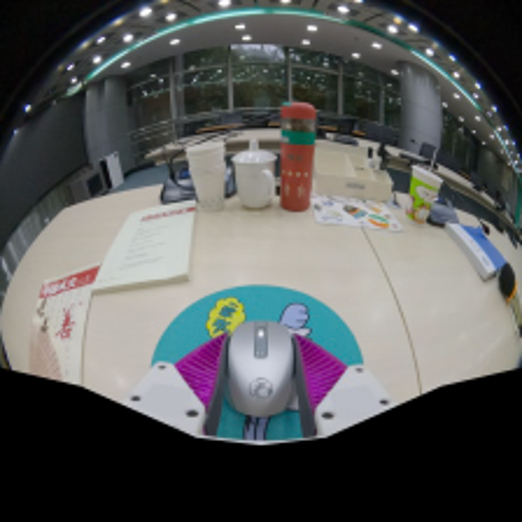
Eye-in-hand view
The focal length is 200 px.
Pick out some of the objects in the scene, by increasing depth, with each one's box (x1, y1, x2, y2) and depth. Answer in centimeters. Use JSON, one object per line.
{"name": "teal round mouse pad", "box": [151, 284, 364, 440], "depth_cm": 23.2}
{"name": "red bottle", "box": [280, 103, 317, 212], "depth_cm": 29.4}
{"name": "green paper cup", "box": [405, 165, 443, 224], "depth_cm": 31.2}
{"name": "white paper notepad", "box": [93, 200, 196, 294], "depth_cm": 32.0}
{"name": "white lidded mug", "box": [231, 140, 277, 207], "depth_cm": 34.9}
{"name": "white paper cup", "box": [189, 163, 226, 212], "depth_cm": 38.5}
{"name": "colorful sticker sheet", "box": [312, 196, 403, 233], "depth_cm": 41.2}
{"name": "beige box", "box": [315, 142, 394, 200], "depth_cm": 47.3}

